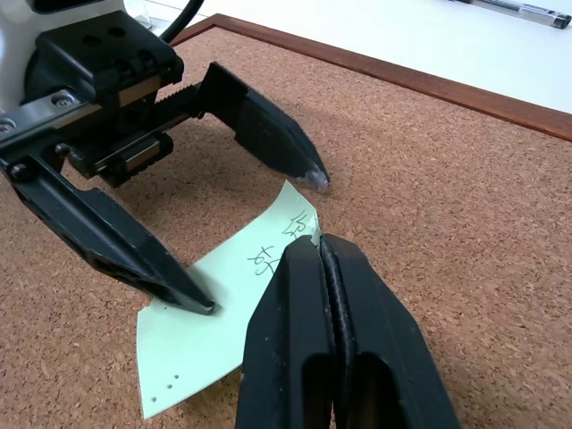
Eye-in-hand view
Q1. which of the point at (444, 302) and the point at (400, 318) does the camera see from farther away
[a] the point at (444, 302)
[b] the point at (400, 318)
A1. [a]

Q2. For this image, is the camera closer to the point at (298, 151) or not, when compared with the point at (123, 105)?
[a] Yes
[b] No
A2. [b]

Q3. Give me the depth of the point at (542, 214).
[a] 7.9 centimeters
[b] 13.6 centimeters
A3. [b]

